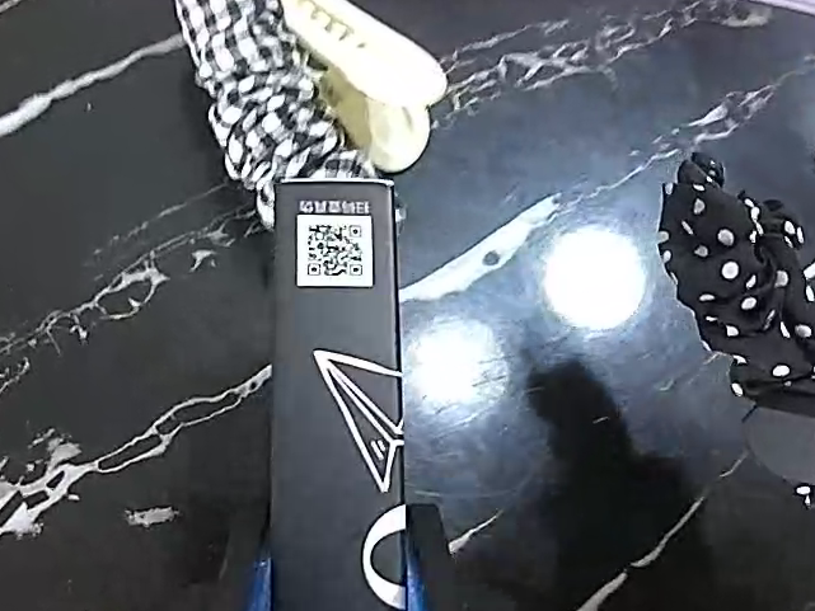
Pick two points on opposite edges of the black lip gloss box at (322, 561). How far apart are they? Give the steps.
Physical size ≈ 1.8 cm
Edges: (273, 563), (402, 560)
Size in the image = √((402 − 273)² + (563 − 560)²) = 129 px
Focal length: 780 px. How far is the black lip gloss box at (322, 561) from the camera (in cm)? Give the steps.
Distance from the camera = focal length × physical size / size in the image = 780 × 1.8 / 129 = 10.9 cm
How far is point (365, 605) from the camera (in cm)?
10.1
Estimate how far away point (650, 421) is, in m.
0.182
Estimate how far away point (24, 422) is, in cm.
16.8
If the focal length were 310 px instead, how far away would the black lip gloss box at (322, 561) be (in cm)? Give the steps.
Distance from the camera = focal length × physical size / size in the image = 310 × 1.8 / 129 = 4.3 cm
